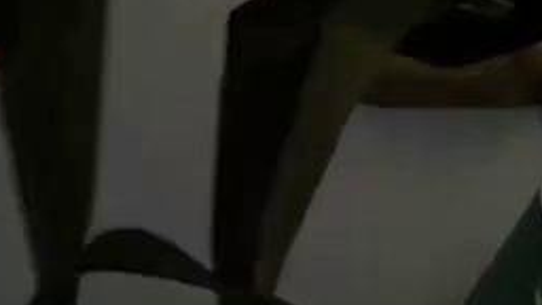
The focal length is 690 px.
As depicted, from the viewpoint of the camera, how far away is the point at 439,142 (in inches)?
16.66

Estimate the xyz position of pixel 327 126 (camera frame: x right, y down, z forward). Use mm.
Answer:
(10, -5, 128)

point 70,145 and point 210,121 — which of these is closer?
point 70,145

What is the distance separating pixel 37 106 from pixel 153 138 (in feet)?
0.739

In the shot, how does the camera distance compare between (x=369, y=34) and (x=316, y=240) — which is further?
(x=316, y=240)

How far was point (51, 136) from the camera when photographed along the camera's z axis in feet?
0.348

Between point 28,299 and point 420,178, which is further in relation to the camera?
point 420,178

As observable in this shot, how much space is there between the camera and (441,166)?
408 mm

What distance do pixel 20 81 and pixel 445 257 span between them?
28.5cm

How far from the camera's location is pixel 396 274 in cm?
32.9

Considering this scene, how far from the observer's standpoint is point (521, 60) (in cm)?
45.2

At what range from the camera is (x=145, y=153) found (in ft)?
1.052

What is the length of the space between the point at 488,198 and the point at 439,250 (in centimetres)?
6.9

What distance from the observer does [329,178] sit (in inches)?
14.17

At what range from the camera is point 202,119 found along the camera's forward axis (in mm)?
354

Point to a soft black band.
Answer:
(121,257)

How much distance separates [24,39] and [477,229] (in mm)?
317

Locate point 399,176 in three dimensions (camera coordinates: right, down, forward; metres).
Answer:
(0.071, 0.014, 0.385)
